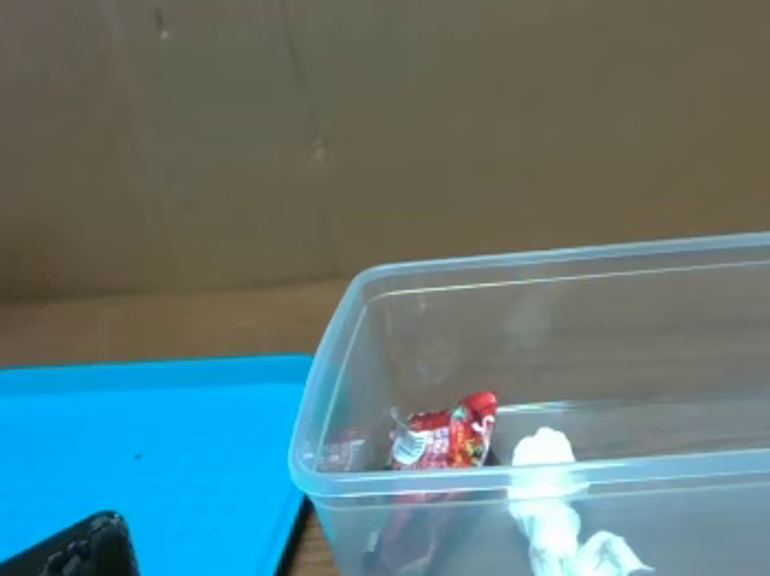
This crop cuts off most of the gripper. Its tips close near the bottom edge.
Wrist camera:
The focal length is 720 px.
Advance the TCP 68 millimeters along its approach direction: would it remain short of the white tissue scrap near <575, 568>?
Yep
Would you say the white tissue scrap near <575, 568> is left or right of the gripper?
right
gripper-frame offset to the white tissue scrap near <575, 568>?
Right: 39 millimeters, then down: 144 millimeters, then forward: 138 millimeters
